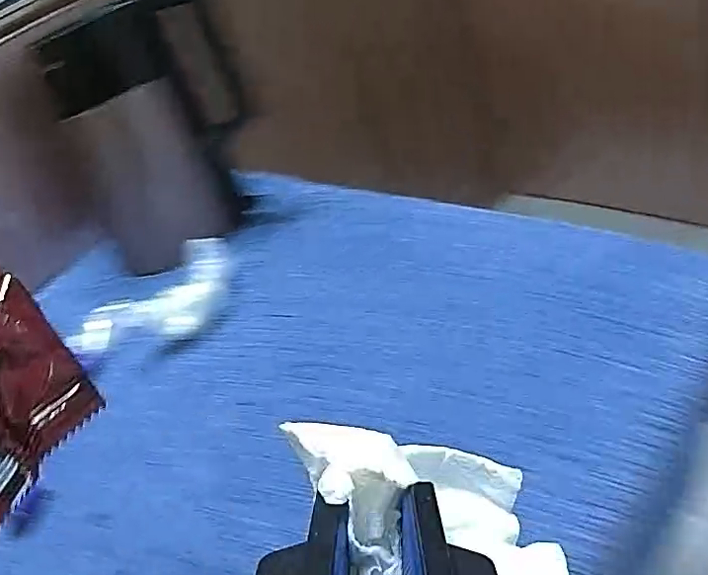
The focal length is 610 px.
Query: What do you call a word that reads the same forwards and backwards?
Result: It is called a palindrome.
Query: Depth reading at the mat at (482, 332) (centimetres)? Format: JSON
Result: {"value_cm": 32.9}
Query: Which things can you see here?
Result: I can see a black gripper, crumpled white tissue, a shiny red wrapper, a blurry container with a black handle, another crumpled white item and a blue surface.
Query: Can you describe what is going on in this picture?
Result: A black gripper holds a crumpled white tissue over a blue surface, with a dark red wrapper and a blurry container with a black handle off to the left.
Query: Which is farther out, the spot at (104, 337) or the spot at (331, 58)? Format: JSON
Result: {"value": "spot at (331, 58)"}
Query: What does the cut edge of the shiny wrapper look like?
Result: It has a jagged, zigzag edge.
